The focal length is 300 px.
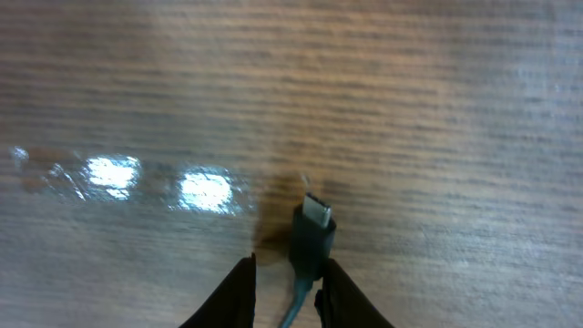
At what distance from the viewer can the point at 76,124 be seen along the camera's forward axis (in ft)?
0.27

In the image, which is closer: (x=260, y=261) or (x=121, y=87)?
(x=121, y=87)

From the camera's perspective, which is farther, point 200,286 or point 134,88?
point 200,286

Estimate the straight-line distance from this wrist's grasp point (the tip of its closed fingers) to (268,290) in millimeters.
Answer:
18

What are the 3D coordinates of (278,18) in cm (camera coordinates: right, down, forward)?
(-0.2, -3.2, 6.5)

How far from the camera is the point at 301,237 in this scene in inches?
3.56

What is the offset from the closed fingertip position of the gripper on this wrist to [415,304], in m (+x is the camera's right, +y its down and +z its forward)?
(0.045, 0.015, 0.009)

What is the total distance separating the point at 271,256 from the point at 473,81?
0.08m

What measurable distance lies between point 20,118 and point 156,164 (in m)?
0.04

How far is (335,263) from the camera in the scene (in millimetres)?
85

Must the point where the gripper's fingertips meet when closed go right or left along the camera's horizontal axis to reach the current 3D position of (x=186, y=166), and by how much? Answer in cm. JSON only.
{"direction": "left", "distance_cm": 2.9}

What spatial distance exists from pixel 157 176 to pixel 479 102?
0.09 meters

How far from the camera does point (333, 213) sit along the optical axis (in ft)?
0.29

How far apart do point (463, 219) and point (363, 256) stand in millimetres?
31

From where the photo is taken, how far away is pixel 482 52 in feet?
0.21

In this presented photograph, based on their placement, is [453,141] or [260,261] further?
[260,261]

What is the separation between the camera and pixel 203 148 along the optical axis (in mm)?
82

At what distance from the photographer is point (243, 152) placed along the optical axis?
0.08 metres

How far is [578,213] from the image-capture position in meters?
0.08

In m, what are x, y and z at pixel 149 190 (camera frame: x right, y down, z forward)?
(-0.043, 0.008, 0.090)

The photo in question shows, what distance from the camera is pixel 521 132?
7.2 cm

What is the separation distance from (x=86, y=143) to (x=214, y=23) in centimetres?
5.2

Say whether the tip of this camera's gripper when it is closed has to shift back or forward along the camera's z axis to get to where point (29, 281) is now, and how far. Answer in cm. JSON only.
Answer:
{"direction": "forward", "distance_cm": 2.2}

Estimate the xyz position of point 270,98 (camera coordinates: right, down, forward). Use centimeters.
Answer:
(-0.5, -1.6, 7.4)
